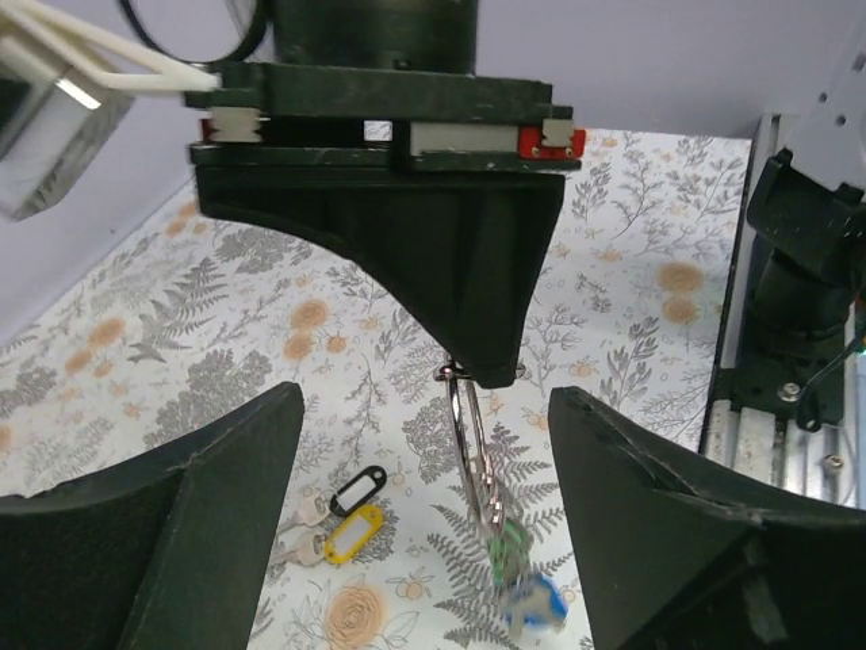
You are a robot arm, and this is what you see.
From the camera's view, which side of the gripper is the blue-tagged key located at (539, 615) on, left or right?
Right
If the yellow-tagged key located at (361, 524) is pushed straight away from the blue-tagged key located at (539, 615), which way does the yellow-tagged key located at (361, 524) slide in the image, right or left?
Left
